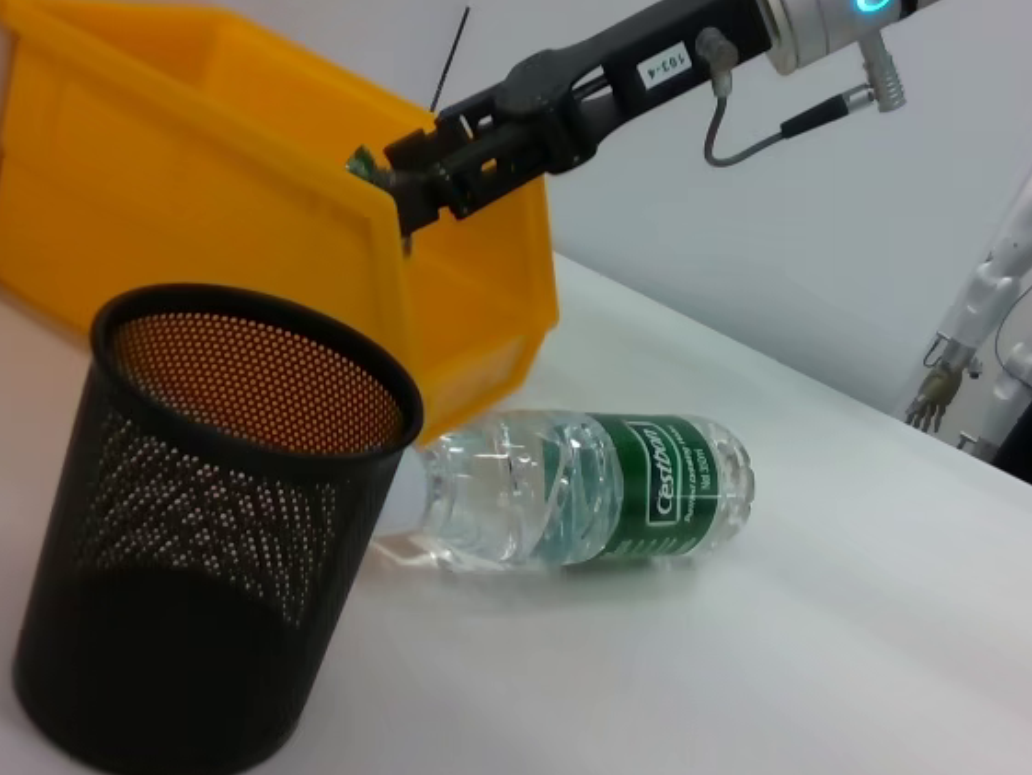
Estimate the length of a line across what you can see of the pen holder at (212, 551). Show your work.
Actual span ≈ 7.7 cm
Edges: (53, 503), (356, 574)
Apparent span = sqrt((356 - 53)^2 + (574 - 503)^2) = 311 px
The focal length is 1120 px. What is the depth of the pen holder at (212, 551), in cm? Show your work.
Depth = focal length * actual span / apparent span = 1120 * 7.7 / 311 = 27.7 cm
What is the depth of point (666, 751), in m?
0.374
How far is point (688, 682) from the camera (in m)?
0.414
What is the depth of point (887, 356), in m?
0.819
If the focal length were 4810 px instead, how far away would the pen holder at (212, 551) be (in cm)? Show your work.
Depth = focal length * actual span / apparent span = 4810 * 7.7 / 311 = 119.1 cm
